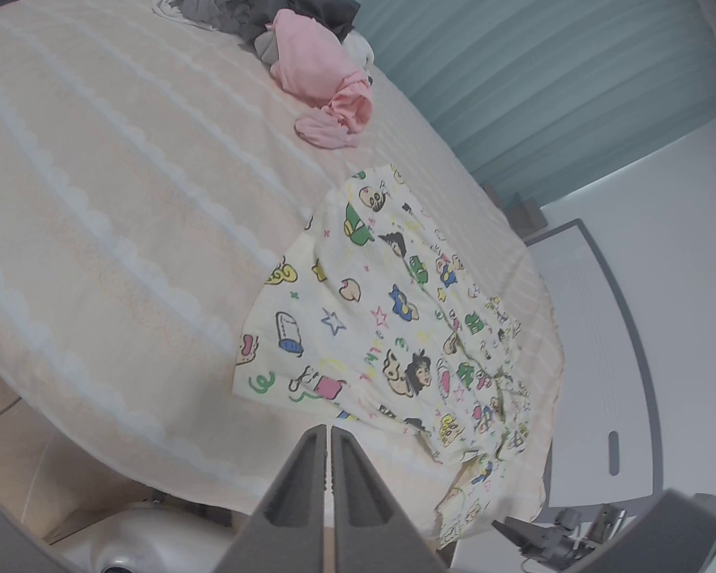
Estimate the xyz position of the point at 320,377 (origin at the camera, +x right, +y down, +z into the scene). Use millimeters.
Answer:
(-28, 70, 181)

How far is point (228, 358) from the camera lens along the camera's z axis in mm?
148

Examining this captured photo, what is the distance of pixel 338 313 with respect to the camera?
8.61 inches

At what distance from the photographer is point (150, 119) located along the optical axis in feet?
0.516

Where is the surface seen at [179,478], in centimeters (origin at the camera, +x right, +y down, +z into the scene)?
(-11.0, 12.1, 10.3)

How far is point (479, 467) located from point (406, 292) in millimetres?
282

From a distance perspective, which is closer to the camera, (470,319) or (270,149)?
(270,149)

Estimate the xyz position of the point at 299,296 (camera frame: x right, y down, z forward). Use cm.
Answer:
(-4.9, 0.8, 19.9)

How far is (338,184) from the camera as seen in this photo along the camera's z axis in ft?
1.023

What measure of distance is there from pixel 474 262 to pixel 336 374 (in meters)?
0.552

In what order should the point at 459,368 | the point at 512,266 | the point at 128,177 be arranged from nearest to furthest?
the point at 128,177 → the point at 459,368 → the point at 512,266

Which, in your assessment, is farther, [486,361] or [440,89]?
[440,89]

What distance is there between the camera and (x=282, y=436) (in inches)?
6.06

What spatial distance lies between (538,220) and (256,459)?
1872mm

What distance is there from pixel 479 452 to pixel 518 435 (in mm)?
169

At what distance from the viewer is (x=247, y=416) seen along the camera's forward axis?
143 mm

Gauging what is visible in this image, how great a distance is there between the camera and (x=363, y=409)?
0.202 metres

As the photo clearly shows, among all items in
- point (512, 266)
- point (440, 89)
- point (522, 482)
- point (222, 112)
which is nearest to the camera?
point (222, 112)

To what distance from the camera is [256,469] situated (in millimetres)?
135

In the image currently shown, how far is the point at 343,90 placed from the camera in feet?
1.042

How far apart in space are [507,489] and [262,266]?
611 millimetres

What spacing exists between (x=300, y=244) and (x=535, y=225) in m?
1.726

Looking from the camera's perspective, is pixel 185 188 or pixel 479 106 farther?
pixel 479 106
